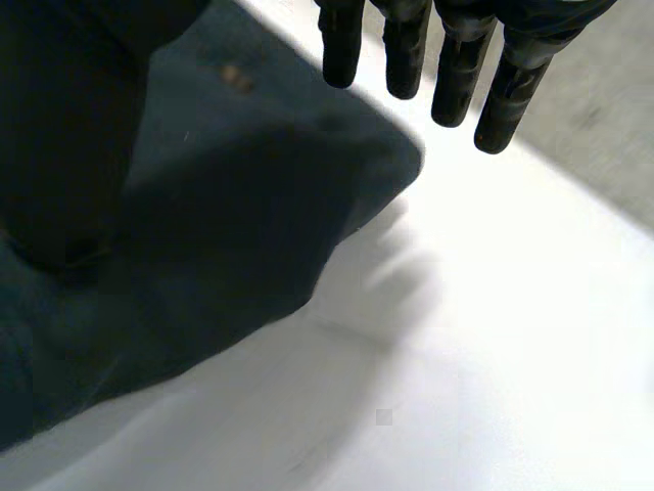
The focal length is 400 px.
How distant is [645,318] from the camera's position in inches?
12.15

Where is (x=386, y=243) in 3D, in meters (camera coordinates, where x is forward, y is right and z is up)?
(0.237, 0.037, -0.001)

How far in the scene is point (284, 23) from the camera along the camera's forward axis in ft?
1.741

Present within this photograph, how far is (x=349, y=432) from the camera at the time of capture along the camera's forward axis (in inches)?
5.61

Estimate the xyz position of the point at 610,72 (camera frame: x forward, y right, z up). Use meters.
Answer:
(0.492, 0.354, 0.210)

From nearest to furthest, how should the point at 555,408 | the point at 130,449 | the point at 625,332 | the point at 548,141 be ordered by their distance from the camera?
the point at 130,449 → the point at 555,408 → the point at 625,332 → the point at 548,141

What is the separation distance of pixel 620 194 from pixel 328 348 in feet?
1.752

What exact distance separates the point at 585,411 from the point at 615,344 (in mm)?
87

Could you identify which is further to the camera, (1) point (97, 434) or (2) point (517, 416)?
(2) point (517, 416)

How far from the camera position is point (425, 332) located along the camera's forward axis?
0.195 metres

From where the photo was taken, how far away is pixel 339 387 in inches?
6.08

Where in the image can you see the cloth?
(235, 194)

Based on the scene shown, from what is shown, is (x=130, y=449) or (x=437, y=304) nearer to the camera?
(x=130, y=449)

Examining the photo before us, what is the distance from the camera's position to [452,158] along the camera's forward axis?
38.8cm

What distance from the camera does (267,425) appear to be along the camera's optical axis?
133mm

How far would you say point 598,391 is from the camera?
0.714 ft

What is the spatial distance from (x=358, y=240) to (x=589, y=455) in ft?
0.487
